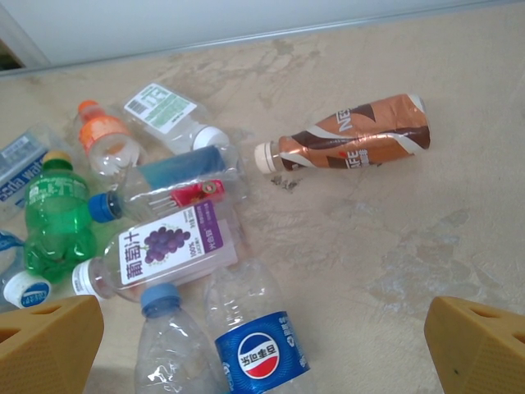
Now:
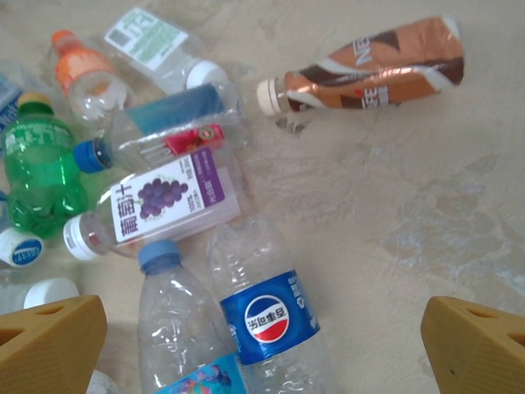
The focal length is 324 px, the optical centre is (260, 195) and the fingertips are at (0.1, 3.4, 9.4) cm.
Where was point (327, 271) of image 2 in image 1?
[317, 316]
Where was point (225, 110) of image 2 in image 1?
[227, 168]
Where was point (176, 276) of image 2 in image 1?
[175, 319]
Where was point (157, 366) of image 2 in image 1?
out of view
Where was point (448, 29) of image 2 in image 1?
[414, 103]
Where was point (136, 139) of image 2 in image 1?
[146, 192]
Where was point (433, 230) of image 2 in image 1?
[415, 276]
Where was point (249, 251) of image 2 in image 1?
[244, 291]
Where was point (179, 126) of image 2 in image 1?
[185, 181]
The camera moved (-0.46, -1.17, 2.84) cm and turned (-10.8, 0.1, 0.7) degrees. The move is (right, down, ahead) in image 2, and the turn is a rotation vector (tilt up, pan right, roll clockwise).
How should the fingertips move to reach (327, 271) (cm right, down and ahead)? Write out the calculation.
Same point in image 1: (317, 316)
Lens distortion: small
Without the rotation = (317, 316) rotated by (10.8, -0.1, -0.7) degrees = (315, 250)
Shift in y = 250 - 271 = -21 px
Pixels from centre = 250 - 195 = 55 px
Depth = (focal length × move down - pixels from centre × move ahead) / shift = (324 × (-1.17) - 55 × 2.84) / (-21) = (-379.08 - 156.2) / (-21) = -535.28 / (-21) = 25.5 cm
Right of the camera = (x - centre x) × depth / focal length = (327 - 260) × 25.5 / 324 = 5.3 cm
Down from the camera = (y - centre y) × depth / focal length = (271 - 195) × 25.5 / 324 = 6.0 cm
Offset = (right, down, depth) - fingertips = (5.3, 6.0, 25.5) - (0.1, 3.4, 9.4) = (5.2, 2.6, 16.1) cm
Between the fingers? no
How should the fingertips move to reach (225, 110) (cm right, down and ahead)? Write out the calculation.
Same point in image 1: (227, 168)
Lens distortion: small
Without the rotation = (227, 168) rotated by (10.8, -0.1, -0.7) degrees = (225, 105)
Shift in y = 105 - 110 = -5 px, too small to triangulate
Estimated depth ≈ 29.1 cm
Right of the camera = (x - centre x) × depth / focal length = (225 - 260) × 29.1 / 324 = -3.1 cm
Down from the camera = (y - centre y) × depth / focal length = (110 - 195) × 29.1 / 324 = -7.6 cm
Offset = (right, down, depth) - fingertips = (-3.1, -7.6, 29.1) - (0.1, 3.4, 9.4) = (-3.2, -11.0, 19.7) cm
Between the fingers? no
